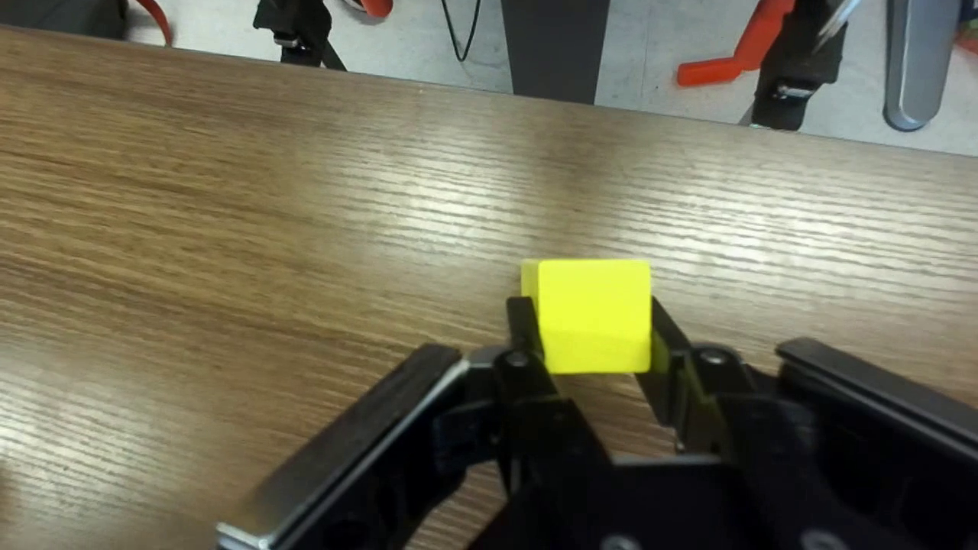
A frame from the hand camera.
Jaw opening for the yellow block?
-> 3.0 centimeters
